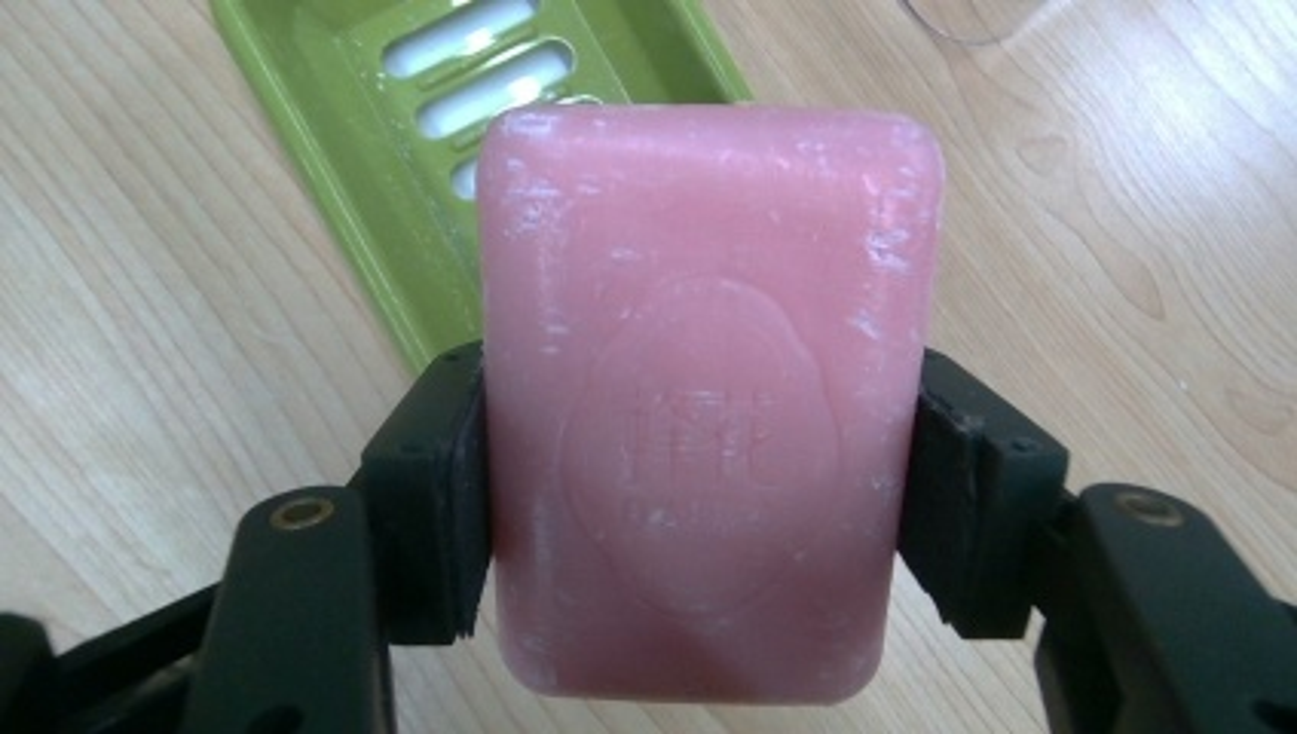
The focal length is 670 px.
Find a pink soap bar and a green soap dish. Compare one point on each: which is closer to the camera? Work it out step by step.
Pink soap bar: pixel (708, 237), depth ≈ 6.9 cm
Green soap dish: pixel (383, 77), depth ≈ 16.3 cm
Comparison: 6.9 < 16.3
Closer to the camera: pink soap bar
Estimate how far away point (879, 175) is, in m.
0.067
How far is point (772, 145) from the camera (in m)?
0.067
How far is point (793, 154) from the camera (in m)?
0.067
